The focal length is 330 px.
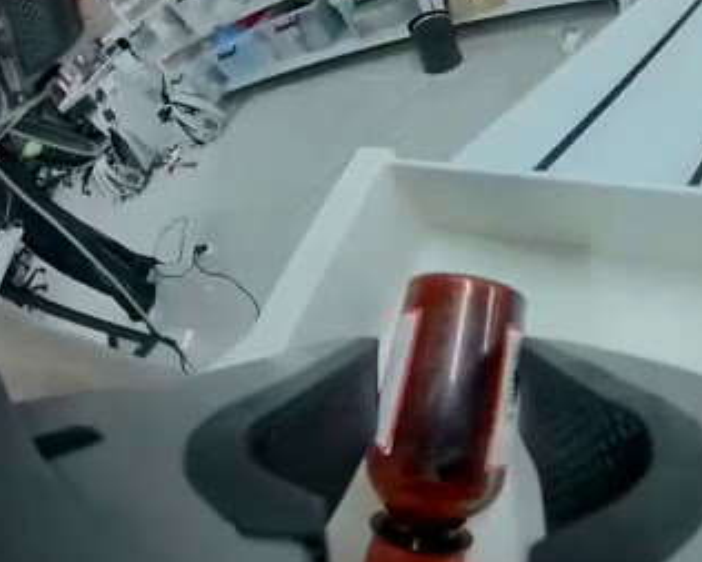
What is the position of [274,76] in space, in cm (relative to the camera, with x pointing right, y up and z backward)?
(-61.8, 138.8, -214.1)

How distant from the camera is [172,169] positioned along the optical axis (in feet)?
7.82

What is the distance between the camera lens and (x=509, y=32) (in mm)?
1233

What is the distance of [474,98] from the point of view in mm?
1239

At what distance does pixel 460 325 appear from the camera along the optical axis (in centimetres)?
10.3

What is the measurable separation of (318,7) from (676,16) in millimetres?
1849

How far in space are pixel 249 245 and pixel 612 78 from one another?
1.64 m

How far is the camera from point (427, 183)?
0.14 m

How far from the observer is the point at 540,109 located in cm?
17.6

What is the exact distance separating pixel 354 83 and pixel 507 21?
3.060 ft

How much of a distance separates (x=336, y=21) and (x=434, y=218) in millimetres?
1997

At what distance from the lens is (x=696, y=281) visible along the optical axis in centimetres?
9.5

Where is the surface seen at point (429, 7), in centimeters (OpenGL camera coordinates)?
(31.2, 129.0, -122.5)

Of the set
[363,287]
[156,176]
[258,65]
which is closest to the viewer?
[363,287]

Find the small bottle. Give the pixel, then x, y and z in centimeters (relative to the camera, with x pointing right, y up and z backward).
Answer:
(443, 378), at (2.7, -3.1, -10.6)

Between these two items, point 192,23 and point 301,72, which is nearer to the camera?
point 192,23

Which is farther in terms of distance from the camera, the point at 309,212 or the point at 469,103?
the point at 309,212

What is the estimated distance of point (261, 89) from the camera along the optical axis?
7.079 feet

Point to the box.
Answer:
(627,223)
